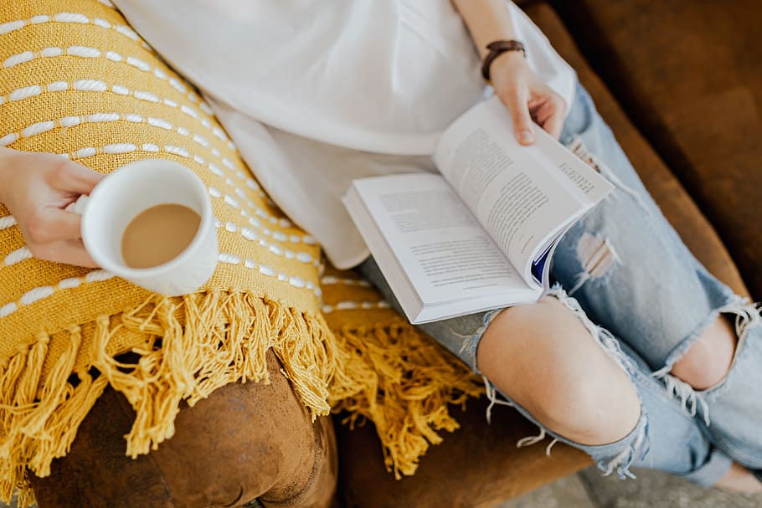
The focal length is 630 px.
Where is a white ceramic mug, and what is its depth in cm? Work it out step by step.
Pixel: (139, 199)
Opposite edges: (100, 181), (209, 276)
Apparent size = √((209 − 100)² + (276 − 181)²) = 145 px
Physical size ≈ 10.3 cm
Distance from the camera = focal length × physical size / apparent size = 630 × 10.3 / 145 = 44.8 cm
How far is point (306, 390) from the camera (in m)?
0.546
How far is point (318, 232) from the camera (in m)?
0.684
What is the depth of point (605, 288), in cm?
68.3
